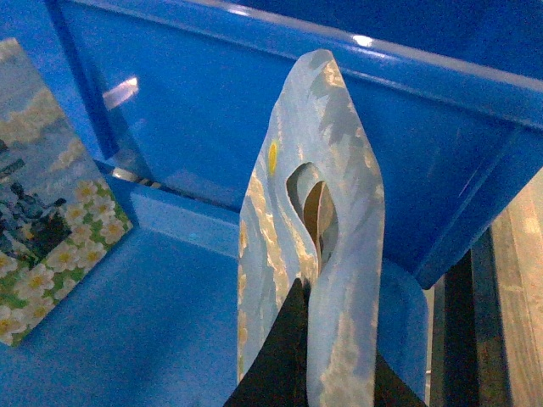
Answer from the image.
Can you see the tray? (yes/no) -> Yes.
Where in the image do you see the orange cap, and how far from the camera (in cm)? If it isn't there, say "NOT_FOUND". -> NOT_FOUND
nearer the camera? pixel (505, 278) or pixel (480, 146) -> Pixel (480, 146).
